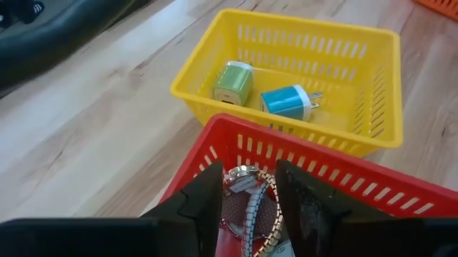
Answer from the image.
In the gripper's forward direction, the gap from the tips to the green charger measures 10.7cm.
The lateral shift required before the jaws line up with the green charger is 0.7cm left.
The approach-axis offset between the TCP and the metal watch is 1.7cm.
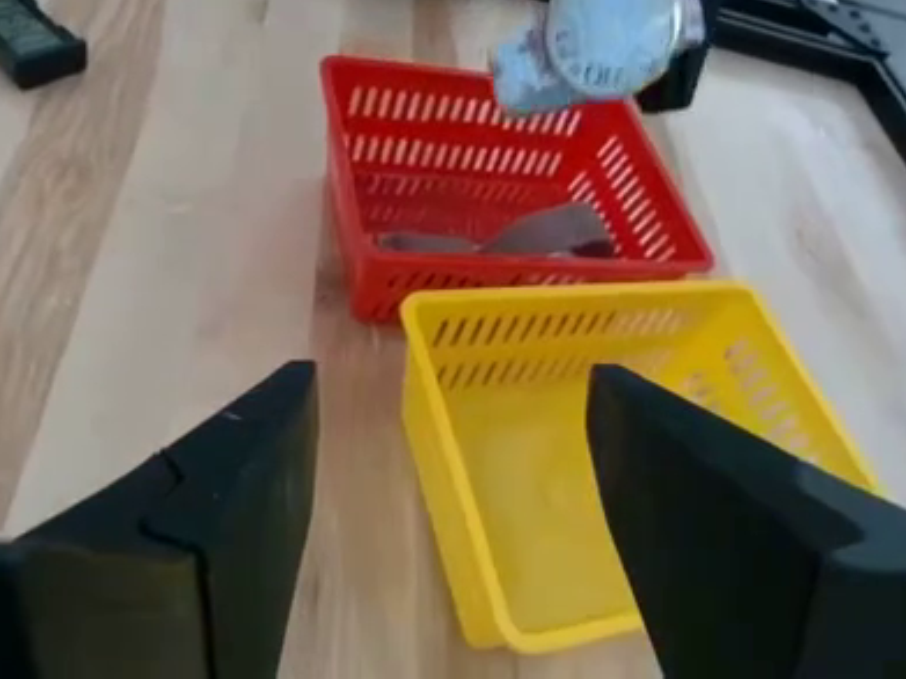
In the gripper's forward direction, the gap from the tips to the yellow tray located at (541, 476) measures 14.3cm.
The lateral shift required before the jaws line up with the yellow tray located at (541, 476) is 4.9cm right.
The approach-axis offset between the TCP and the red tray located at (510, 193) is 27.8cm.
